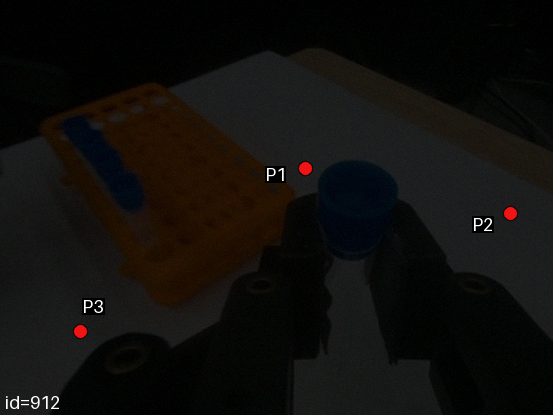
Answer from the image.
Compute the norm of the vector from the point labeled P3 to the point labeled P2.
~35.5 cm
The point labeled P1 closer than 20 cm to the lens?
no
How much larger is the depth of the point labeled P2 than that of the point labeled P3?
~4.2 cm
